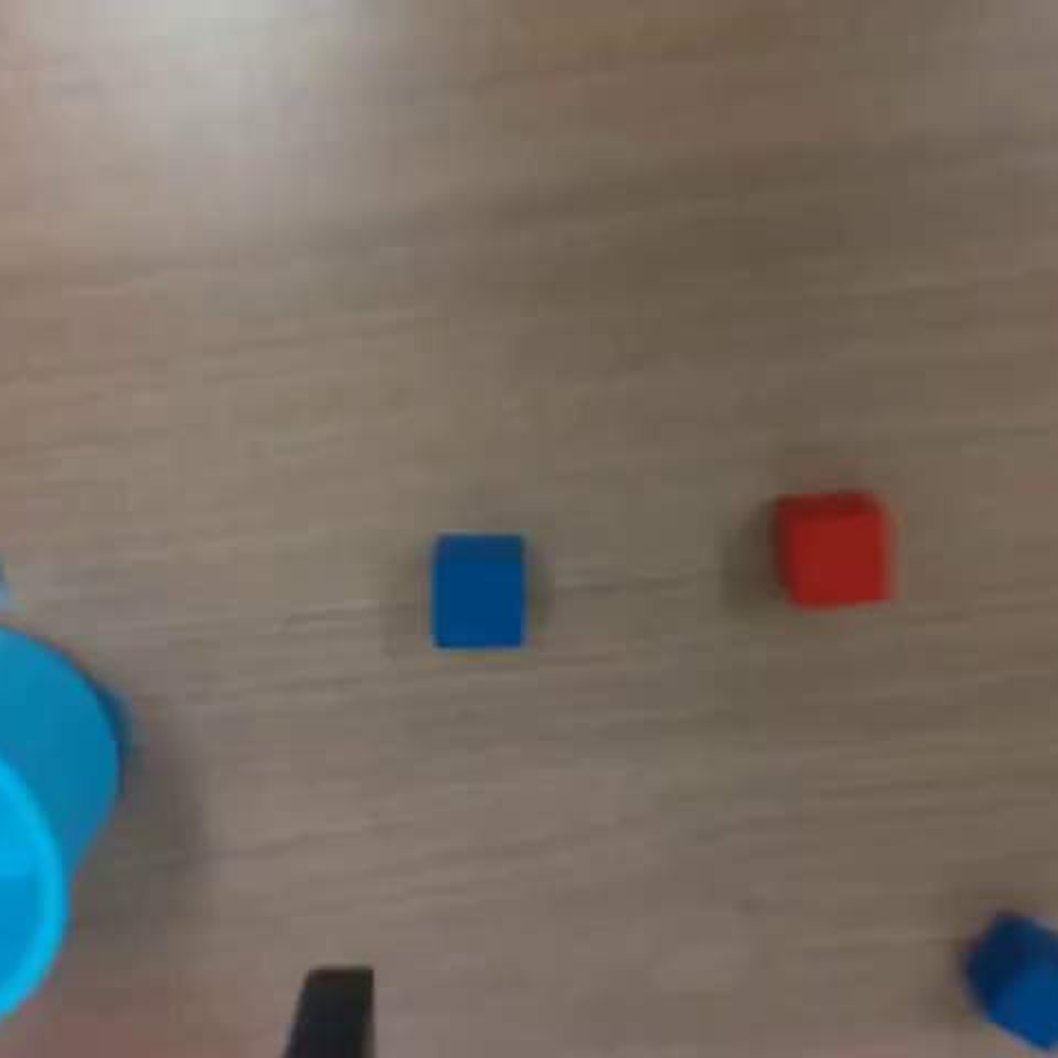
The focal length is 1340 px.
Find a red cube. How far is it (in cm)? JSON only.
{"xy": [829, 538], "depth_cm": 35.4}
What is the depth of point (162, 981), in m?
0.431
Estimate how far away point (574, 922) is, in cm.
41.9
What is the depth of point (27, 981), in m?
0.344
